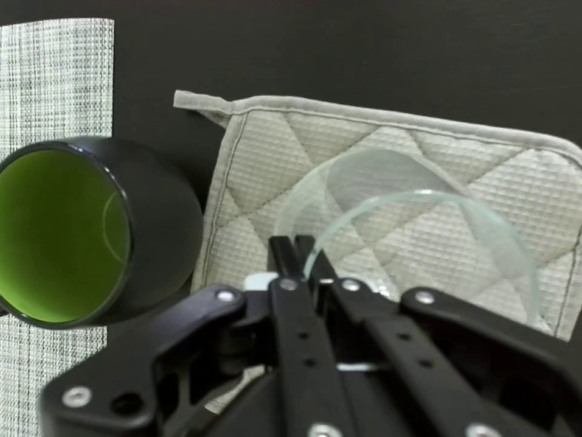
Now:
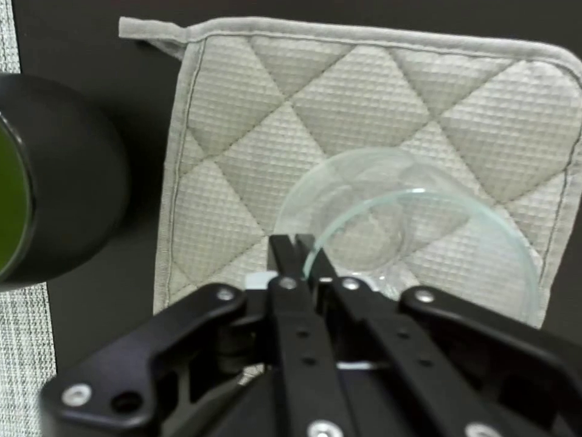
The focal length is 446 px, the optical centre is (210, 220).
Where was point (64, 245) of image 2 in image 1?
[146, 292]
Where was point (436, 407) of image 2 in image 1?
on the gripper
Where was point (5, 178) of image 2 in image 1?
[88, 223]
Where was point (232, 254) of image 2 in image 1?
hidden
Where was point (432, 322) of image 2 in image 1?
on the gripper
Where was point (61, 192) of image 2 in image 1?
[152, 246]
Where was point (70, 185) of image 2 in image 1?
[159, 240]
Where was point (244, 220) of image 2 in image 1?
hidden
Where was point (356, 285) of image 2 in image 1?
on the gripper
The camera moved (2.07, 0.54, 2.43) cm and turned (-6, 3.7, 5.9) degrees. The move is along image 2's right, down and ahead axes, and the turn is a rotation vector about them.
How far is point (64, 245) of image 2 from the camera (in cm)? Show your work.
Same point in image 1: (146, 292)
Lens distortion: small
Corrected for the turn = (146, 292) rotated by (6, -3.7, -5.9) degrees = (123, 253)
Disparity in x = 123 − 64 = 59 px
Pixels from centre = 123 − 210 = -87 px
Depth = (focal length × move right − pixels from centre × move ahead) / disparity = (446 × 2.07 − (-87) × 2.43) / 59 = (923.22 − (-211.41)) / 59 = 1134.63 / 59 = 19.2 cm
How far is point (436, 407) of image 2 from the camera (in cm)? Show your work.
Same point in image 1: it moves with the camera, so can't triangulate
Estimated depth ≈ 7.5 cm
